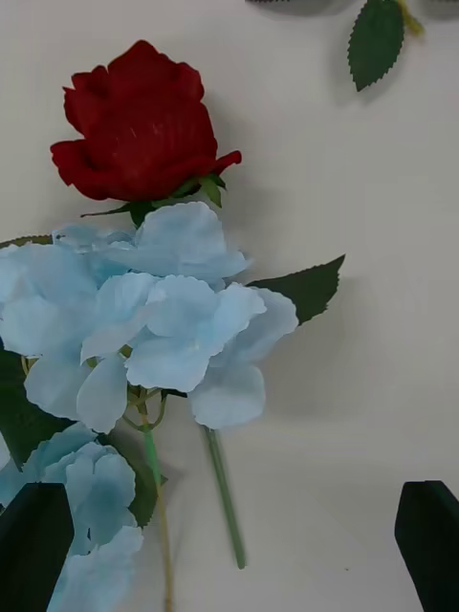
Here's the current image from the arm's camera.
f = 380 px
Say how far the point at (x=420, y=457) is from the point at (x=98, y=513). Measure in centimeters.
20.1 cm
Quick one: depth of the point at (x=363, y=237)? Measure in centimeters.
21.4 cm
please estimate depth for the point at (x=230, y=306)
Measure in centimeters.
12.8 cm
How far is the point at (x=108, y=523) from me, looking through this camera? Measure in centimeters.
22.6 cm
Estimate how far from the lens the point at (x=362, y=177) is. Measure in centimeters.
20.9 cm
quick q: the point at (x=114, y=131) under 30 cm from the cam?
yes
